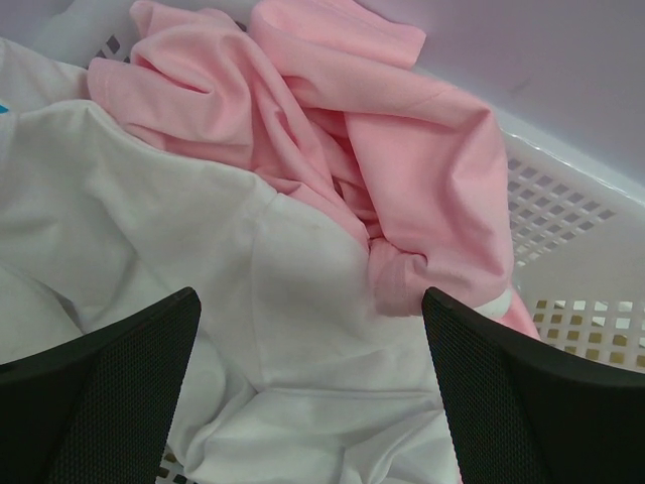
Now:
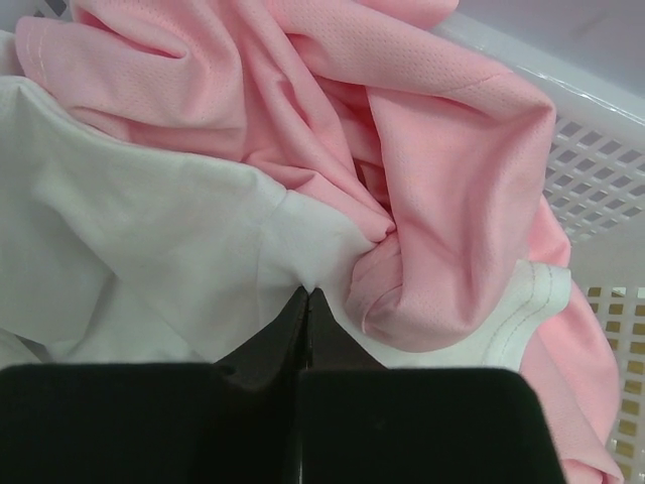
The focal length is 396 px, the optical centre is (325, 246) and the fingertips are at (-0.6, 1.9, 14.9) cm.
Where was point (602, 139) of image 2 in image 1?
[537, 174]
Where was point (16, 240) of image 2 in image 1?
[68, 221]
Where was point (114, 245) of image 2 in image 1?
[143, 230]
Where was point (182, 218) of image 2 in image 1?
[197, 212]
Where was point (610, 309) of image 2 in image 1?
[552, 318]
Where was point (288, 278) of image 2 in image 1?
[277, 263]
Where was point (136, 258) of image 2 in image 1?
[157, 242]
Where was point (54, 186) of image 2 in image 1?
[101, 181]
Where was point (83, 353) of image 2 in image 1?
[106, 319]
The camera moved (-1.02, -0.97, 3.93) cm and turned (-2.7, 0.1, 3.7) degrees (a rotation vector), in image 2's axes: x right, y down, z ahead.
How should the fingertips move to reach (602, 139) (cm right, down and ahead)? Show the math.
Match in image 1: (537, 174)
Lens distortion: small
Without the rotation = (537, 174) rotated by (2.7, -0.1, -3.7) degrees = (533, 141)
Disparity in x = 533 - 602 = -69 px
Pixels from centre = 533 - 325 = 208 px
Depth = (focal length * move right - pixels from centre * move ahead) / disparity = (396 * (-1.02) - 208 * 3.93) / (-69) = (-403.92 - 817.44) / (-69) = -1221.36 / (-69) = 17.7 cm
Right of the camera ~ 12.6 cm
Down from the camera ~ -4.9 cm
From the fingertips = (right, down, depth) - fingertips = (12.6, -4.9, 17.7) - (-0.6, 1.9, 14.9) = (13.2, -6.8, 2.8) cm
Between the fingers? no
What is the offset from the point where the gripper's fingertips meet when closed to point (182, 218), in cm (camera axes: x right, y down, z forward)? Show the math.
Match in image 1: (197, 212)
Lens distortion: small
Without the rotation = (197, 212) rotated by (2.7, -0.1, -3.7) degrees = (193, 202)
Disparity in y = 202 - 218 = -16 px
Pixels from centre = 202 - 246 = -44 px
Depth = (focal length * move down - pixels from centre * move ahead) / disparity = (396 * (-0.97) - (-44) * 3.93) / (-16) = (-384.12 - (-172.92)) / (-16) = -211.2 / (-16) = 13.2 cm
Right of the camera = (x - centre x) * depth / focal length = (182 - 325) * 13.2 / 396 = -4.8 cm
Down from the camera = (y - centre y) * depth / focal length = (218 - 246) * 13.2 / 396 = -0.9 cm
From the fingertips = (right, down, depth) - fingertips = (-4.8, -0.9, 13.2) - (-0.6, 1.9, 14.9) = (-4.2, -2.8, -1.7) cm
Between the fingers? no
